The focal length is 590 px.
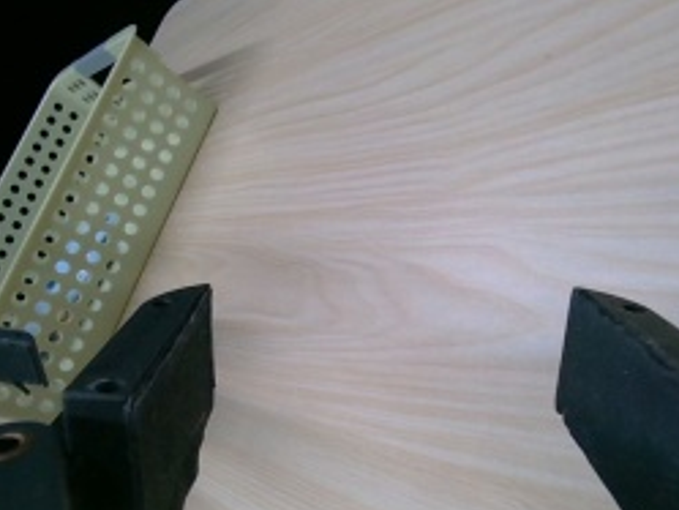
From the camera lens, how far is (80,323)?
0.40 meters

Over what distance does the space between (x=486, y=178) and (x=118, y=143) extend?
0.28m

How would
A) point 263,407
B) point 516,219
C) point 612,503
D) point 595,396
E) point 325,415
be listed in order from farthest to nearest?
point 263,407 → point 325,415 → point 516,219 → point 612,503 → point 595,396

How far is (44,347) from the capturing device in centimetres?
38.9

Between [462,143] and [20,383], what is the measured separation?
0.22 metres

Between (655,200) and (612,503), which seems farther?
(655,200)

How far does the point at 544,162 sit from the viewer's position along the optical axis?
0.22 metres

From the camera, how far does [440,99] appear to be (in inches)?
11.04

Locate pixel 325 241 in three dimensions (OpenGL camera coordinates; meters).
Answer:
(-0.007, 0.006, -0.294)

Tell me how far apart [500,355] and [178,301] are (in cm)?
13.4

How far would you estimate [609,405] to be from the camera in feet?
0.28

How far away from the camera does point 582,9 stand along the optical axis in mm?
242

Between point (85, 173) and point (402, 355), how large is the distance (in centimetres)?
28.0

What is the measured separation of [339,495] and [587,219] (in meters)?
0.13

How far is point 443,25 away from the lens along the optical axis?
11.98 inches

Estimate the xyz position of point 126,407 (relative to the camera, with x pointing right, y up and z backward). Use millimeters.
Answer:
(-24, -17, -65)

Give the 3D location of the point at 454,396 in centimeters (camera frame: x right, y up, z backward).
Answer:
(3.9, -4.9, -20.2)

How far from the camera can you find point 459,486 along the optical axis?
18.6 centimetres

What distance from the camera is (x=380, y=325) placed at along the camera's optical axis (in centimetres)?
24.3

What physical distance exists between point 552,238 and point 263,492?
155 millimetres

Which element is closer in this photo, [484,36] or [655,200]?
[655,200]

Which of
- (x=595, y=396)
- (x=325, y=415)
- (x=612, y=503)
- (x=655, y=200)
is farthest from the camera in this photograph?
(x=325, y=415)

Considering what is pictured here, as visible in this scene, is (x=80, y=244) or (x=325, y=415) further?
(x=80, y=244)
